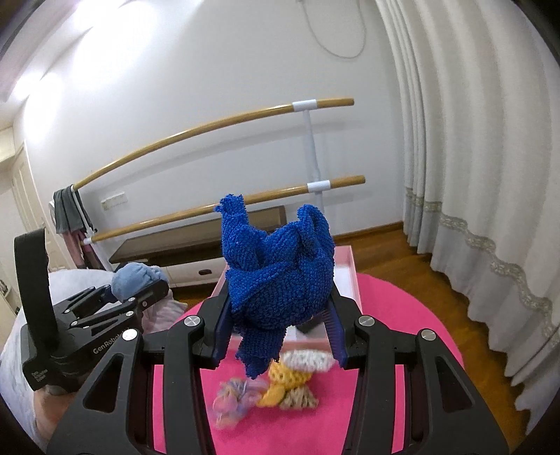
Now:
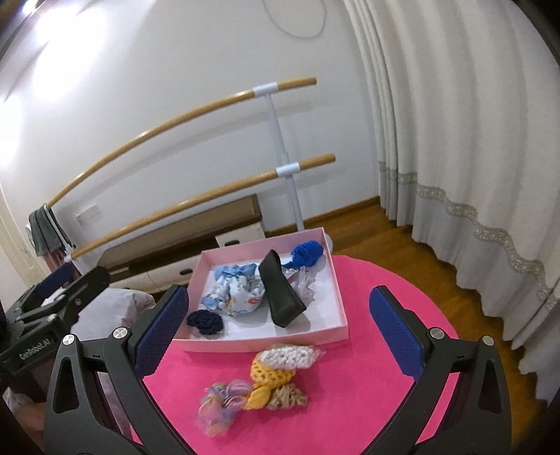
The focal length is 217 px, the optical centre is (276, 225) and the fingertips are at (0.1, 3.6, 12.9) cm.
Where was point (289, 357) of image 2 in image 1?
[309, 359]
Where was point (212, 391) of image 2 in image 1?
[230, 385]
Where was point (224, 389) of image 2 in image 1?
[242, 384]
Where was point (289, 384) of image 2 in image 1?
[304, 386]
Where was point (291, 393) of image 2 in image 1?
[305, 395]
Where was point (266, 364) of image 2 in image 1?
[287, 364]
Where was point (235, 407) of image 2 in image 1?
[250, 403]
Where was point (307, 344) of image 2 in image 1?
[327, 350]
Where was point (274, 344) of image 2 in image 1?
[295, 347]
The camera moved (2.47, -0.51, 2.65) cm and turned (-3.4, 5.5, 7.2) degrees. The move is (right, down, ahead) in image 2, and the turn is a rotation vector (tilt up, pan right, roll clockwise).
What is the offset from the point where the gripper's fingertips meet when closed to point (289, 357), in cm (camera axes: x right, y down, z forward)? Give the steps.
Match in image 1: (309, 359)
Lens distortion: too large to triangulate
Depth by eye ~ 22.3 cm
Right of the camera ~ 1.5 cm
Down from the camera ~ 15.7 cm
Offset = (right, down, depth) - fingertips = (1.5, 15.7, 22.3) - (0.1, 3.6, 12.9) = (1.4, 12.1, 9.4) cm
Between the fingers? no
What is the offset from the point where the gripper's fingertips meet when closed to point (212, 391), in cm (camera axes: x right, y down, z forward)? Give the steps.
Match in image 1: (230, 385)
Lens distortion: too large to triangulate
Depth by eye ~ 20.7 cm
Right of the camera ~ -8.1 cm
Down from the camera ~ 21.2 cm
Offset = (right, down, depth) - fingertips = (-8.1, 21.2, 20.7) - (0.1, 3.6, 12.9) = (-8.2, 17.6, 7.8) cm
Between the fingers? no
